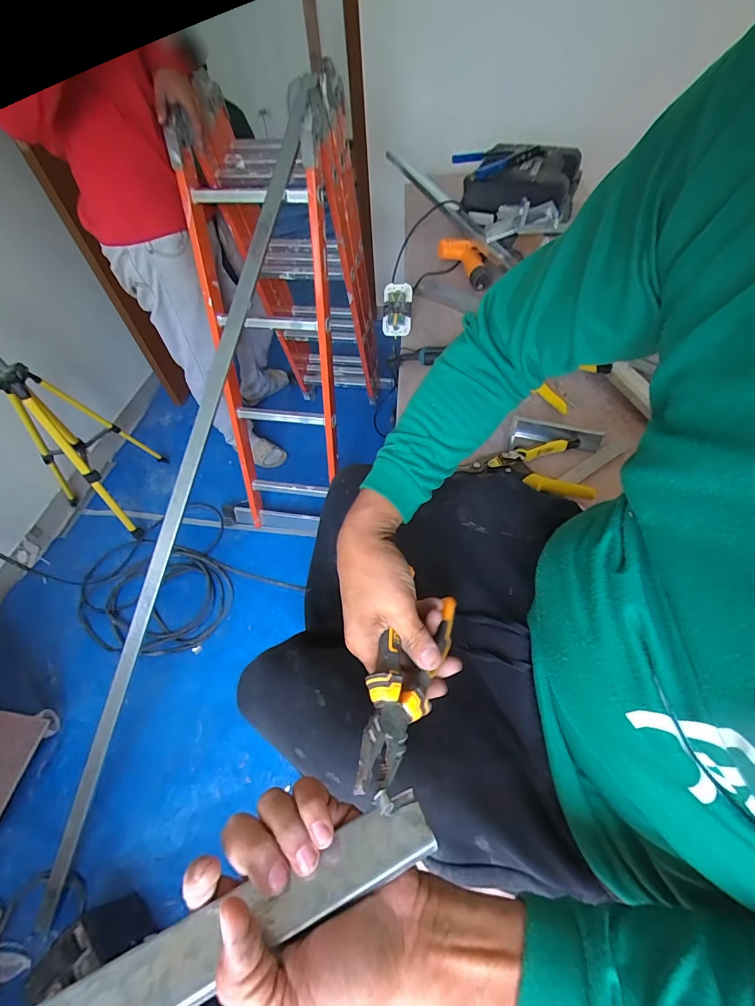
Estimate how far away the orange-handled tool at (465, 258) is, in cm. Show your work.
Edge pixels: (441, 239), (490, 284)
Real size parallel to the image plane ~ 17.6 cm
Apparent size = sqrt((490 - 441)**2 + (284 - 239)**2) = 67 px
Focal length ~ 410 px
Depth = focal length * real size / apparent size = 410 * 17.6 / 67 = 107.7 cm
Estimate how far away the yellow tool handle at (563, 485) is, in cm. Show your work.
Edge pixels: (523, 479), (595, 496)
Real size parallel to the image plane ~ 12.3 cm
Apparent size = sqrt((595 - 523)**2 + (496 - 479)**2) = 74 px
Depth = focal length * real size / apparent size = 410 * 12.3 / 74 = 68.1 cm
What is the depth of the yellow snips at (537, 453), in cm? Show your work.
Edge pixels: (486, 463), (579, 442)
Real size parallel to the image plane ~ 16.7 cm
Apparent size = sqrt((579 - 486)**2 + (463 - 442)**2) = 95 px
Depth = focal length * real size / apparent size = 410 * 16.7 / 95 = 72.1 cm
